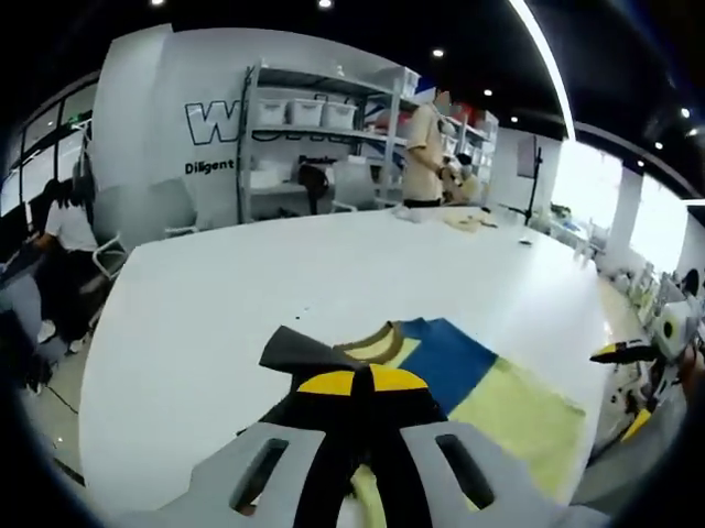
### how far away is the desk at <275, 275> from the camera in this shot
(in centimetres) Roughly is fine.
approximately 55 cm

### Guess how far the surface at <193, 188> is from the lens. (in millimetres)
approximately 1801 mm

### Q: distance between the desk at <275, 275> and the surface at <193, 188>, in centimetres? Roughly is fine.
approximately 206 cm

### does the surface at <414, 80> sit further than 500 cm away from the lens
no

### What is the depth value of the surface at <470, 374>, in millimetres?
approximately 323 mm

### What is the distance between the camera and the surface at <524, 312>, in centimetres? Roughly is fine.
approximately 49 cm

